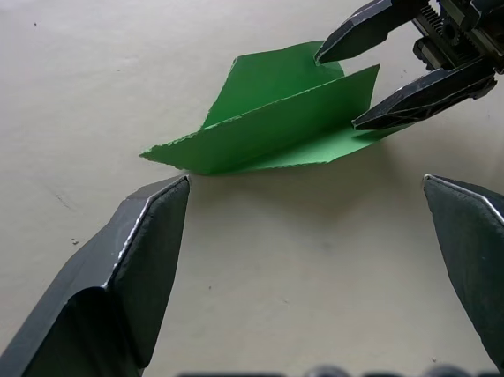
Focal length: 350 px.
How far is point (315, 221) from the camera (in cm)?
17.6
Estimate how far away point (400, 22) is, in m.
0.212
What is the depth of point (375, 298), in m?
0.160
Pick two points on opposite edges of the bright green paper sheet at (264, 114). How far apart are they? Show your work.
Actual span ≈ 6.5 cm
Opposite edges: (252, 53), (275, 167)
Apparent span = √((275 - 252)² + (167 - 53)²) = 116 px
